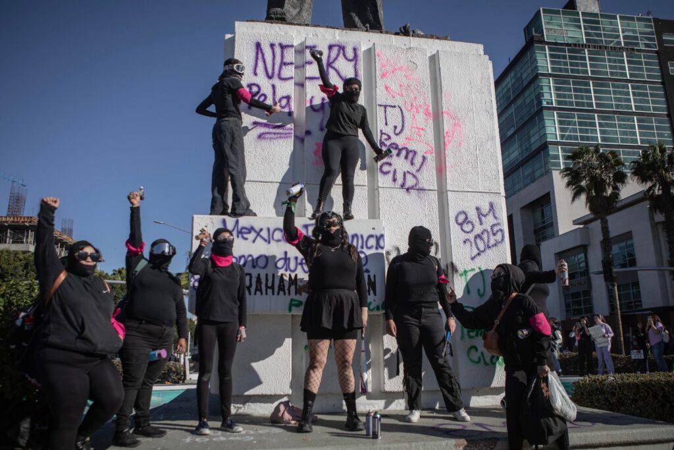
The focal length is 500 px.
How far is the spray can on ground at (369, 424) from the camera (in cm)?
441.4
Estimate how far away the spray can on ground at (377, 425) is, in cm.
434.8
